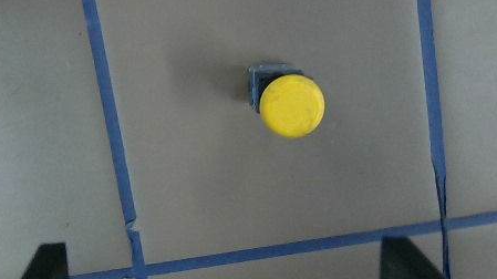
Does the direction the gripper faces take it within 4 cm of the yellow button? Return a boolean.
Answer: False
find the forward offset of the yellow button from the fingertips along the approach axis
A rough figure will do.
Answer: Roughly 15 cm.
